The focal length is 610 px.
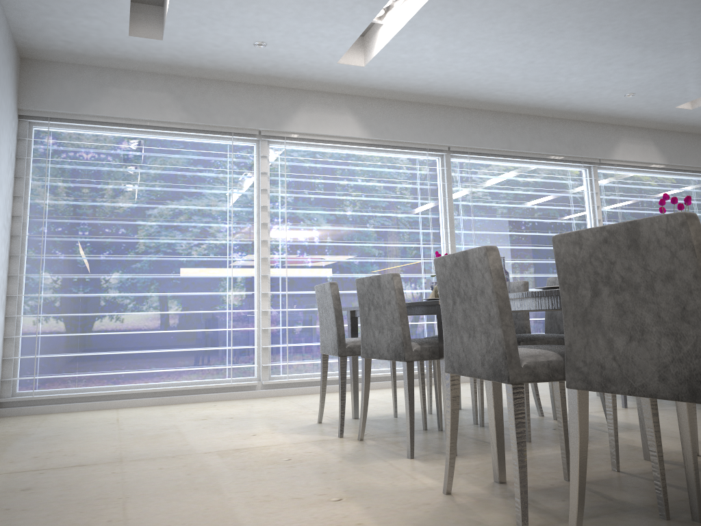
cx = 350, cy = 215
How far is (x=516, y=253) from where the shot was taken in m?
5.84

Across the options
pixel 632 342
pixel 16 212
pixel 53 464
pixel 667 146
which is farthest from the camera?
pixel 667 146

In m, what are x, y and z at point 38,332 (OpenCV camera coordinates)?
(-2.20, 0.83, 4.27)

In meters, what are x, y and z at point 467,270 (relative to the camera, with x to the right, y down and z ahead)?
(0.35, 0.17, 1.81)

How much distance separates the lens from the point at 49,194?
4.45 m

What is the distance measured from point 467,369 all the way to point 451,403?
0.19m

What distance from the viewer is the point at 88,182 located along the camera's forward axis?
4558 millimetres

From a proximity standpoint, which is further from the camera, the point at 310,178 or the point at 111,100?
the point at 310,178

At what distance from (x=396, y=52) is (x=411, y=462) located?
3019 mm

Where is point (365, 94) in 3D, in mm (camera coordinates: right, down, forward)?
(135, -1059, 5291)

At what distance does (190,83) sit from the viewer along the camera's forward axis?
15.7ft

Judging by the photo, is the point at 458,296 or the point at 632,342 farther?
the point at 458,296

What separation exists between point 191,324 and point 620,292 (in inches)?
151

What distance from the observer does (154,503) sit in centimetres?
194

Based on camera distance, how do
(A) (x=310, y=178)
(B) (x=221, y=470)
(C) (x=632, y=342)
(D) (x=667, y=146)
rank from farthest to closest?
(D) (x=667, y=146) → (A) (x=310, y=178) → (B) (x=221, y=470) → (C) (x=632, y=342)

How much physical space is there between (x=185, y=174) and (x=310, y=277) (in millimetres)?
1312

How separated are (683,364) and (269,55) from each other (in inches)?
149

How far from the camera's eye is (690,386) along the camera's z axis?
121 centimetres

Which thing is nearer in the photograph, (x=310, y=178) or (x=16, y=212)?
(x=16, y=212)

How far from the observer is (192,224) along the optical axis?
15.7 feet

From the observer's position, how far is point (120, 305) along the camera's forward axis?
14.7ft

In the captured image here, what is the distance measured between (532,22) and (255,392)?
3.31 m

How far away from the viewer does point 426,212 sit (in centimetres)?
555
